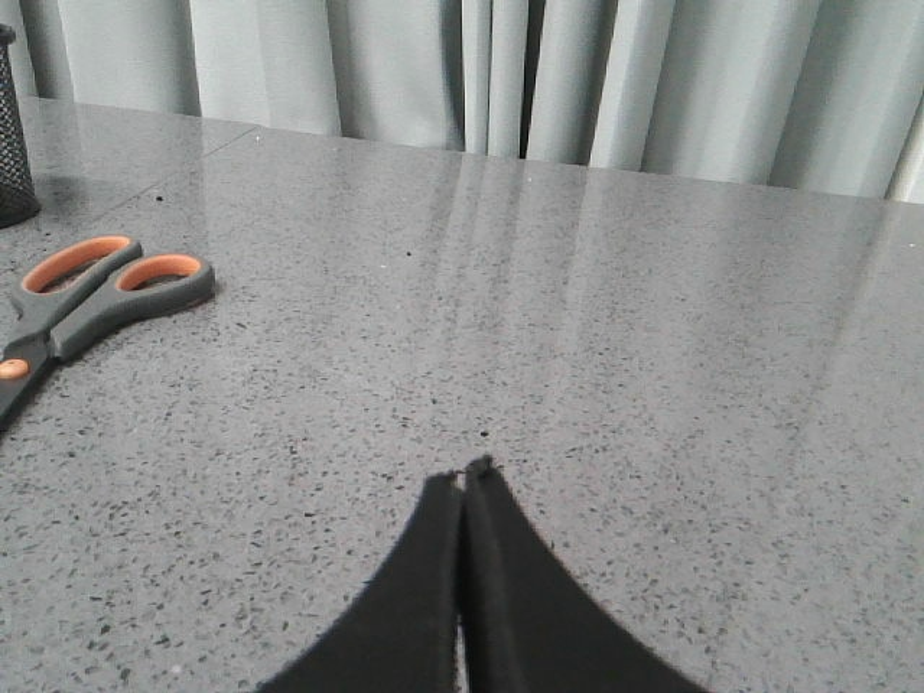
### Compared with the jaws, is the scissors @ (88, 289) on the left or the right?
Left!

### The scissors @ (88, 289) — how far ahead of the fingertips along the approach axis?
Roughly 20.2 cm.

